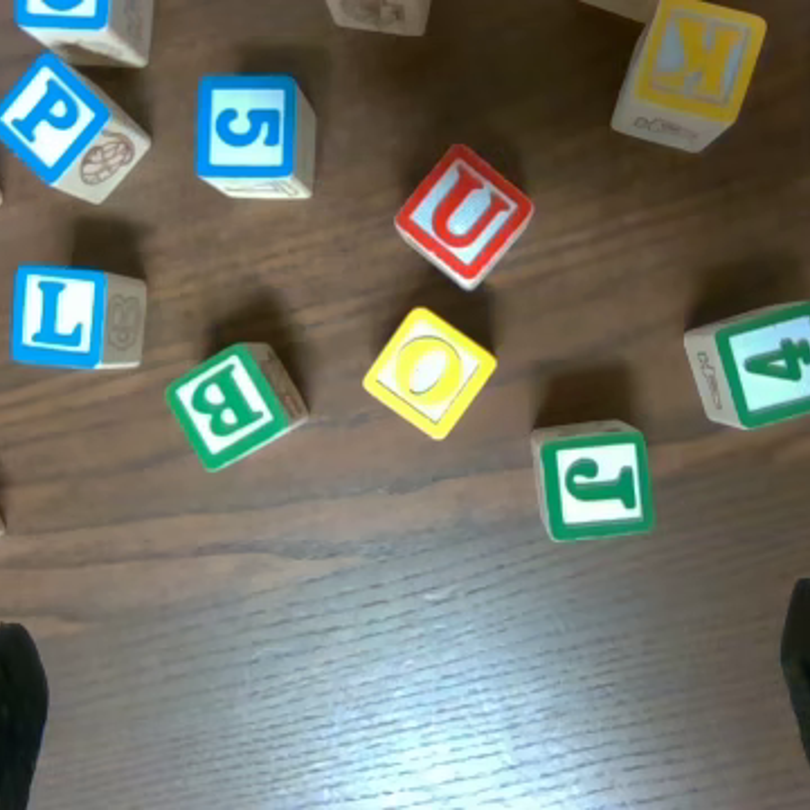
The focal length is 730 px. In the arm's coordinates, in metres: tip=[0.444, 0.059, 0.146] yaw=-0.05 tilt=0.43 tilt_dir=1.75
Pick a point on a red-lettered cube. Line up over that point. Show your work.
Red-lettered cube: pixel (464, 217)
Where the gripper would land: (436, 499)
Gap right in the picture ≈ 0.009 m
Gap up in the picture ≈ 0.088 m
Picture right, in the arm's axes = (cos(yaw), sin(yaw)) = (cos(-0.05), sin(-0.05)) = (0.999, -0.050)
Picture up, in the arm's axes = (-sin(yaw), cos(yaw)) = (0.050, 0.999)
Move = gap right * picture right + gap up * picture up = 0.009 * (0.999, -0.050) + 0.088 * (0.050, 0.999) = (0.013, 0.087) m
Goal = tip + move = (0.444, 0.059) + (0.013, 0.087) = (0.457, 0.146) m
Distance to move = sqrt(0.013^2 + 0.087^2) = 0.088 m
Lined up already (within 0.02 m)? 0.088 >= 0.02, so no
